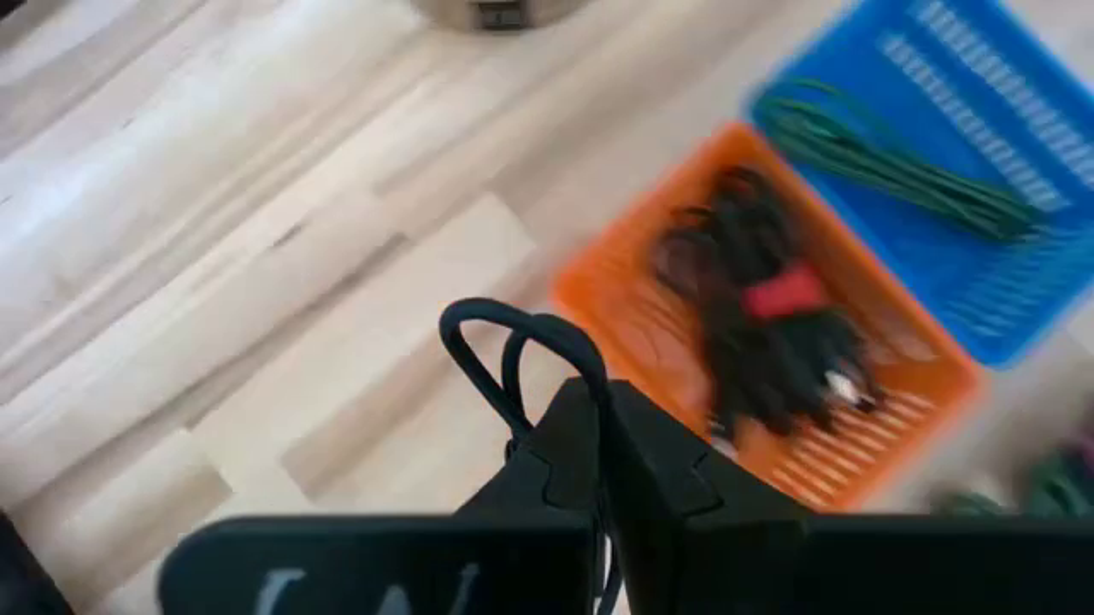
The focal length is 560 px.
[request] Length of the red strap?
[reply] about 3.5 centimetres
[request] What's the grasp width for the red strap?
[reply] about 1.9 centimetres
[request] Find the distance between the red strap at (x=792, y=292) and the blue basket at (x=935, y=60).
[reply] about 14.4 centimetres
